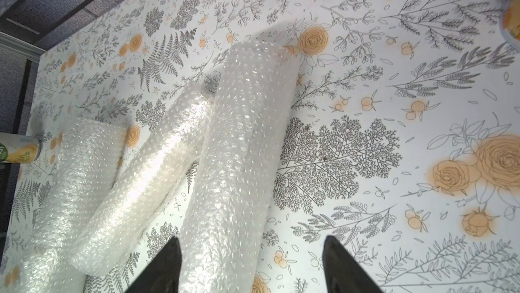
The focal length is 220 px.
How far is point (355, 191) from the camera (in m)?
0.24
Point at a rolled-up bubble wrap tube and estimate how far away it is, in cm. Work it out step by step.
Position in the image: (227, 209)
Opposite edges: (196, 175), (272, 192)
Size in pixels = sqrt((272 - 196)^2 + (192 - 175)^2) = 78 px
Real size ≈ 8.4 cm
Depth = focal length * real size / size in pixels = 220 * 8.4 / 78 = 23.7 cm
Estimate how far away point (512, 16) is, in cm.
20.1
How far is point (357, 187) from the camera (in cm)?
23.8
